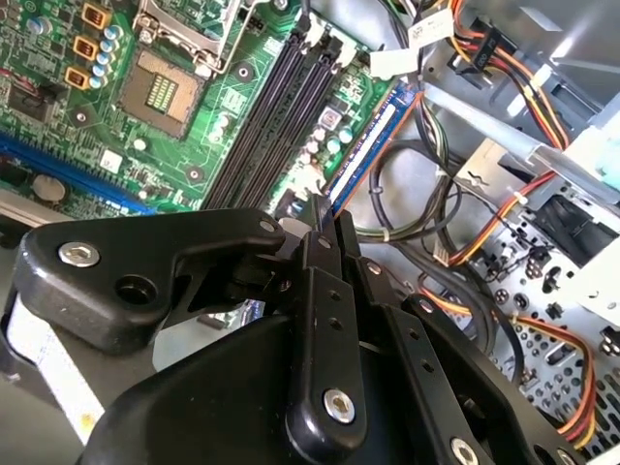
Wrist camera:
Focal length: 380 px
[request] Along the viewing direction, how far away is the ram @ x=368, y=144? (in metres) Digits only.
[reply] 0.156
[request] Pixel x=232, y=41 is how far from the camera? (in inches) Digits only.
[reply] 8.5
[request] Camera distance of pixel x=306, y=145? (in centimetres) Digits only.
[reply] 24.4
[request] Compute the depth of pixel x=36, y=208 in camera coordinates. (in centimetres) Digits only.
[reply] 25.9
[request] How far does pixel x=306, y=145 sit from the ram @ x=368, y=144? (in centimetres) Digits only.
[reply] 9.3
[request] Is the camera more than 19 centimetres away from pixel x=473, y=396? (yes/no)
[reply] no
